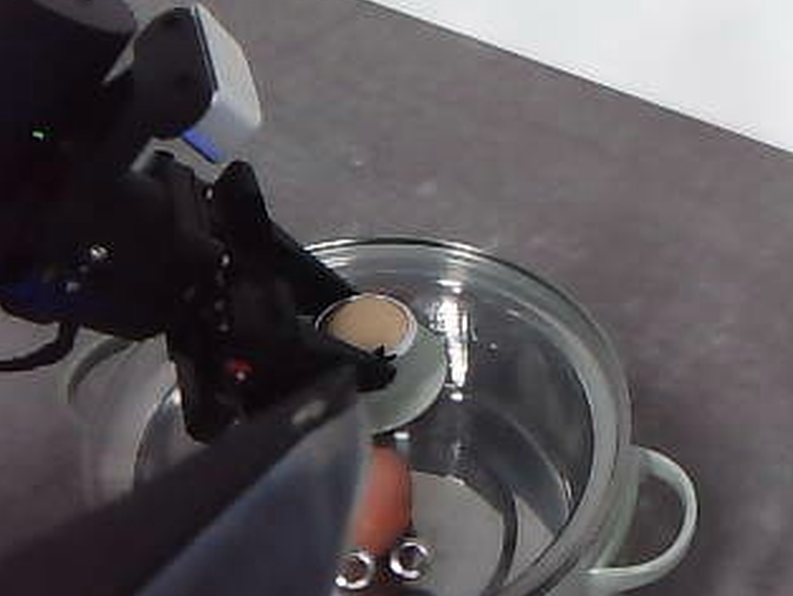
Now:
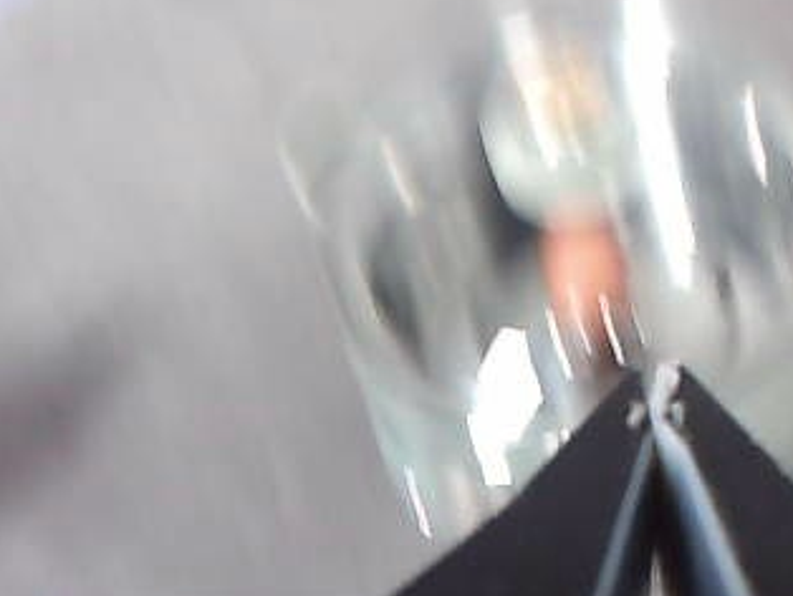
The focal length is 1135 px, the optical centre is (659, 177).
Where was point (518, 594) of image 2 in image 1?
on the gripper
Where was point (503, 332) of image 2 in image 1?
hidden
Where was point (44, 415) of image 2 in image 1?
out of view
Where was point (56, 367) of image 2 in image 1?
out of view
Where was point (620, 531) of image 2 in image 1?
on the gripper
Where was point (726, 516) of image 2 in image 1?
on the gripper
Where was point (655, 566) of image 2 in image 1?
on the gripper
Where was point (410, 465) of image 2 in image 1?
out of view
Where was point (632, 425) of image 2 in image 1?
on the gripper
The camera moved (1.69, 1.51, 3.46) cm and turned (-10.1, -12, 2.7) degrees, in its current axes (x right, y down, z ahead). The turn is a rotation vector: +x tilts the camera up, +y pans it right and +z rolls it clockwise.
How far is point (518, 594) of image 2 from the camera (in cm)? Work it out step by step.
In image 1: it moves with the camera, so can't triangulate
Depth by eye ≈ 8.1 cm
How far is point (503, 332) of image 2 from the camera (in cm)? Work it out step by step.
In image 1: hidden, so can't triangulate
Depth by eye ≈ 60.0 cm
